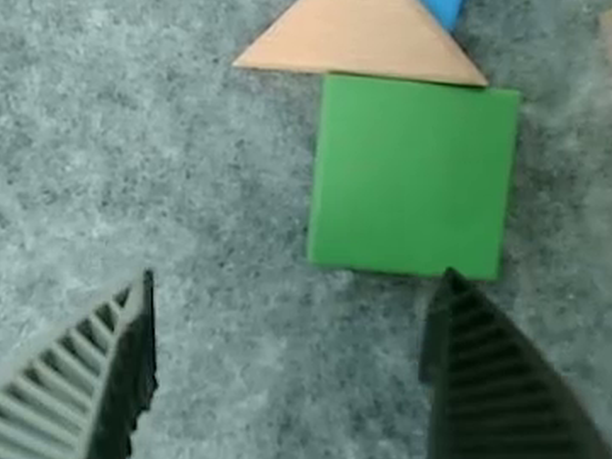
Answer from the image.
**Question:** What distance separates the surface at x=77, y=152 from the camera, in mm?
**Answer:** Its depth is about 140 millimetres.

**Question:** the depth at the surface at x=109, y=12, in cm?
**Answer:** Roughly 14.0 centimetres.

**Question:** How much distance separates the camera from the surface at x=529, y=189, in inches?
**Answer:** Roughly 5.5 inches from the viewpoint.

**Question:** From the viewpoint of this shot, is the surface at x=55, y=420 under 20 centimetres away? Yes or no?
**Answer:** Yes.

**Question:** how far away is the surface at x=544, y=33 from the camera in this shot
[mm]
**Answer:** About 141 millimetres from the camera.

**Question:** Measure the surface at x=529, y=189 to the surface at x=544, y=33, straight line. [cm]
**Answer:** The distance is about 2.8 centimetres.

